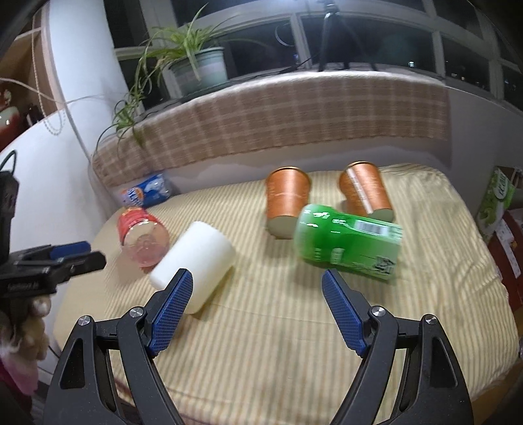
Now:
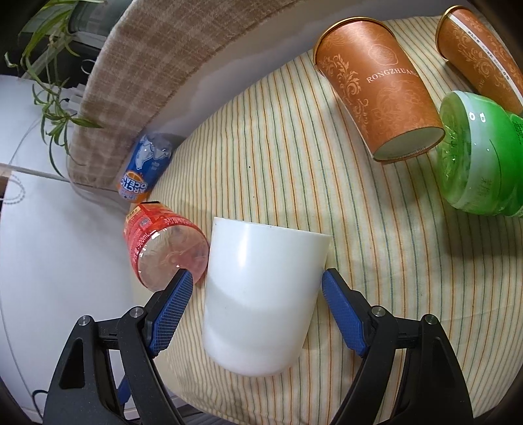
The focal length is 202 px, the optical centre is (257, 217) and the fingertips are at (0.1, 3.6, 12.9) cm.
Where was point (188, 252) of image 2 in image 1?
[156, 245]
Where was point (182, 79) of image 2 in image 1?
[203, 157]
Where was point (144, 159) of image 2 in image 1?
[152, 187]
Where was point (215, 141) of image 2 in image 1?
[200, 203]
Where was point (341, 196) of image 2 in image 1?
[248, 247]
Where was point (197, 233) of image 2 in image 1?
[166, 238]
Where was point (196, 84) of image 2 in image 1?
[209, 165]
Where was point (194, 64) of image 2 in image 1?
[215, 154]
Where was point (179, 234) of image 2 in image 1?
[159, 231]
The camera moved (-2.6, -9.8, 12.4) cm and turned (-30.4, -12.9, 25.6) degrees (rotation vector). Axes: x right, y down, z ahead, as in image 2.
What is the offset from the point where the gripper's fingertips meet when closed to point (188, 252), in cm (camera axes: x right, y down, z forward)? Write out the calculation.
Same point in image 1: (156, 245)
Lens distortion: too large to triangulate
Depth by eye: about 18.6 cm
Right of the camera: about -6.7 cm
Down from the camera: about 3.4 cm
Offset = (right, down, depth) - fingertips = (-6.7, 3.4, 18.6) - (0.1, 3.6, 12.9) = (-6.8, -0.2, 5.7) cm
Between the fingers? no
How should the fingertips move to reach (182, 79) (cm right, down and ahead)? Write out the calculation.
Same point in image 1: (203, 157)
Lens distortion: too large to triangulate
Depth by eye: about 20.2 cm
Right of the camera: about -9.8 cm
Down from the camera: about -17.7 cm
Offset = (right, down, depth) - fingertips = (-9.8, -17.7, 20.2) - (0.1, 3.6, 12.9) = (-9.9, -21.3, 7.3) cm
Between the fingers? no
